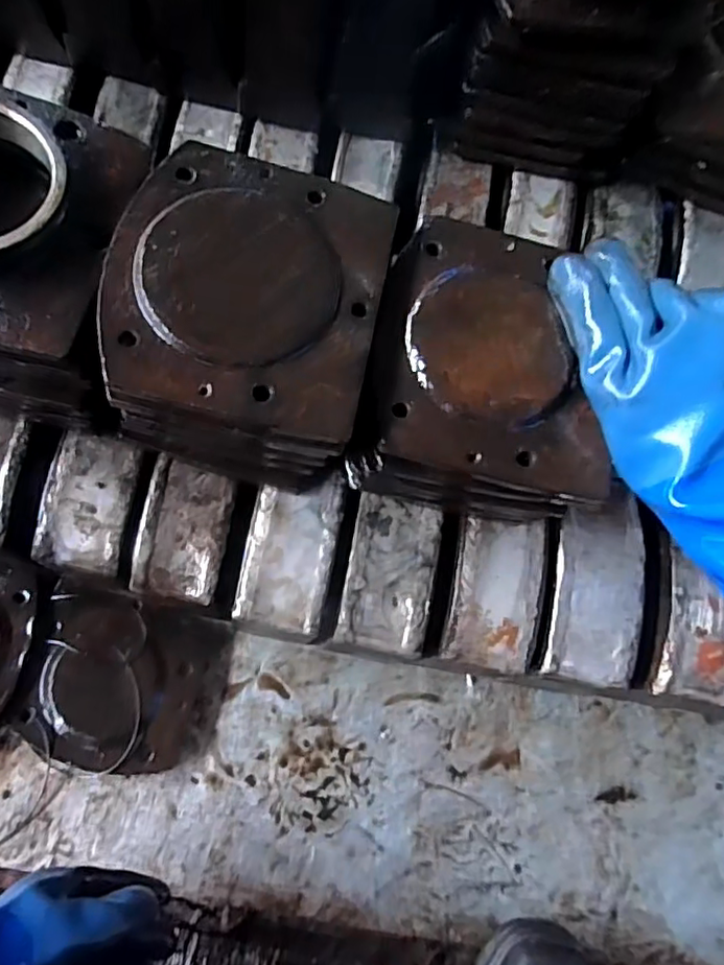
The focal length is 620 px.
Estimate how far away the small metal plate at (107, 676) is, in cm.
54.8
